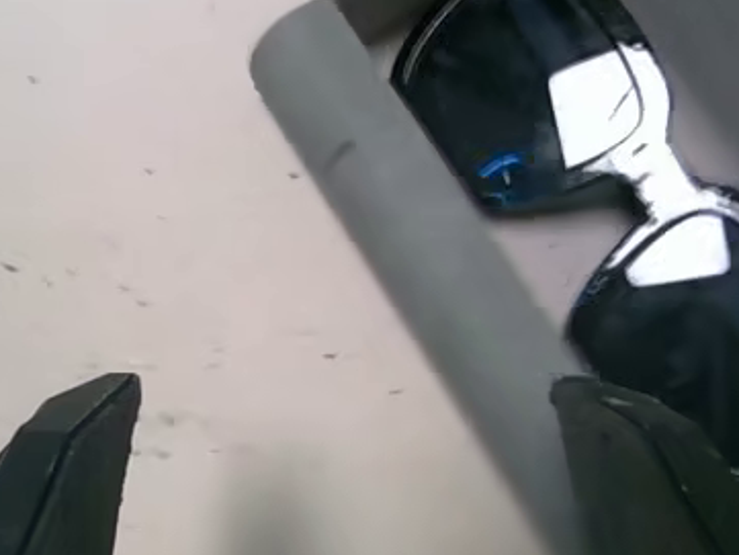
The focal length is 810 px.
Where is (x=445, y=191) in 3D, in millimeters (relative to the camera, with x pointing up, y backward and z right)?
(18, -172, 15)

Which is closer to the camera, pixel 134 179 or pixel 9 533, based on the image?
pixel 9 533

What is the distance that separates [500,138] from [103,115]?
9.6cm

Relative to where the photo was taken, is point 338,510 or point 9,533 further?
point 338,510

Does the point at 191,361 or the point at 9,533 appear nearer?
the point at 9,533

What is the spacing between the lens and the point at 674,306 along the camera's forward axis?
17.1cm

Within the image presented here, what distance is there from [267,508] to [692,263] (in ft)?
0.336

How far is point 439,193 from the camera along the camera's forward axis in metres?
0.172

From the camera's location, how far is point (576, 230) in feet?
0.627

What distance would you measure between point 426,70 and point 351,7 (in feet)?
0.073

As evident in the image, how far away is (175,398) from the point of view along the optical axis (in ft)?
0.584

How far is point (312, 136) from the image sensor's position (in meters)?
0.190

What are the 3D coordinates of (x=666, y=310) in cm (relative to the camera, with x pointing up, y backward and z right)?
(-0.7, -17.1, 6.0)

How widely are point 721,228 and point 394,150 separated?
0.069m

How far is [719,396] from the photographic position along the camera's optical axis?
0.165 m

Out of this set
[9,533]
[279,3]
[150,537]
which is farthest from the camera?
[279,3]

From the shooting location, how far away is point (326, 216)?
0.194 meters

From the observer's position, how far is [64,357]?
178 millimetres

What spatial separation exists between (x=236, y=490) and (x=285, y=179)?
2.95 inches

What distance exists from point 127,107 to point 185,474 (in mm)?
92

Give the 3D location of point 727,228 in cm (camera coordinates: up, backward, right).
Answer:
(1.0, -17.5, 7.2)

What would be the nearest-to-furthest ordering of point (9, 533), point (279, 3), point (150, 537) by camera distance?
point (9, 533)
point (150, 537)
point (279, 3)

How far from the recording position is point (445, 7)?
191mm
